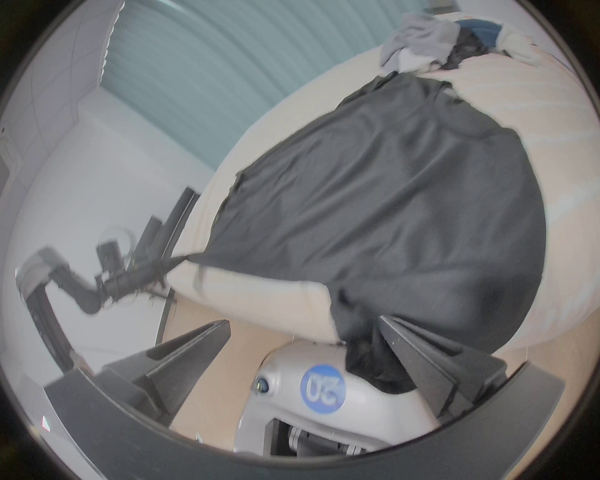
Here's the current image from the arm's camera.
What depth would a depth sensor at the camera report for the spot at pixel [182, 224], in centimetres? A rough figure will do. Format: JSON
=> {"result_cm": 195}
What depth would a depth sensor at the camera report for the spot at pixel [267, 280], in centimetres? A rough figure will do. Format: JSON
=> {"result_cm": 20}
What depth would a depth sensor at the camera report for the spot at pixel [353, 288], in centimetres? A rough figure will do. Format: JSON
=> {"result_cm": 13}
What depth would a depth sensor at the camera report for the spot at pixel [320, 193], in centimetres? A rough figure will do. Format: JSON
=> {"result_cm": 20}
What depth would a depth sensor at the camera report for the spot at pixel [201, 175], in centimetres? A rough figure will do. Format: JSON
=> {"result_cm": 218}
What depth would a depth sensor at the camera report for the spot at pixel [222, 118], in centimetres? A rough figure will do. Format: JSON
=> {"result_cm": 151}
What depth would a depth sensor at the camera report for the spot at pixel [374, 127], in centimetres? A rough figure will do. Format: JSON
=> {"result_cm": 20}
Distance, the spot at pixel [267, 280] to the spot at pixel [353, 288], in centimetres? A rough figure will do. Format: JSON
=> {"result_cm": 11}
